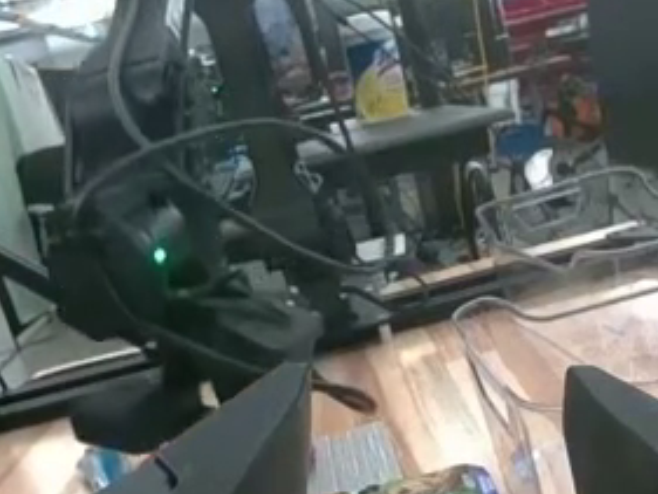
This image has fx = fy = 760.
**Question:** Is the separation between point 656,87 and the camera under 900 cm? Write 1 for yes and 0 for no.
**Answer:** 1

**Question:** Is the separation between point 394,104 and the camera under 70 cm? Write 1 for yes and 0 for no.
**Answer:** 0

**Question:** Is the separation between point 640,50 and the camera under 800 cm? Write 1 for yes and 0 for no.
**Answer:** 1

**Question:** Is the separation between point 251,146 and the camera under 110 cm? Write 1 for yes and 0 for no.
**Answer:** 1

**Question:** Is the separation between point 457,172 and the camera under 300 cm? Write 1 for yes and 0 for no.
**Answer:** 1

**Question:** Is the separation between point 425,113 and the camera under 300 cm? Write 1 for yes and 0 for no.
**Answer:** 1

